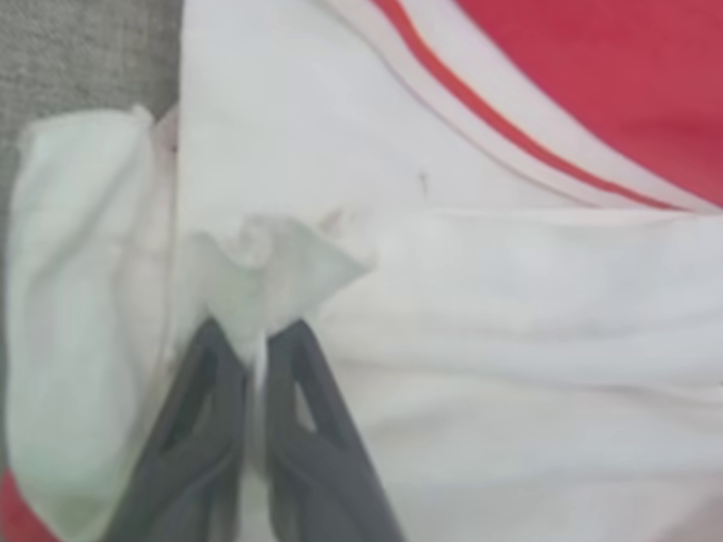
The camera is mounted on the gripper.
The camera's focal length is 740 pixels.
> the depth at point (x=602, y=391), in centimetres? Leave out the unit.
14.5
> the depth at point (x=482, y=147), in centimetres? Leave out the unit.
14.5
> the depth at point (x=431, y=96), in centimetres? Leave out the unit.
13.9
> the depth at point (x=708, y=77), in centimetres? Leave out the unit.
18.0
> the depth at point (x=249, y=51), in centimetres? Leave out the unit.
12.0
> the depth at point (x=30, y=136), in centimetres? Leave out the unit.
10.5
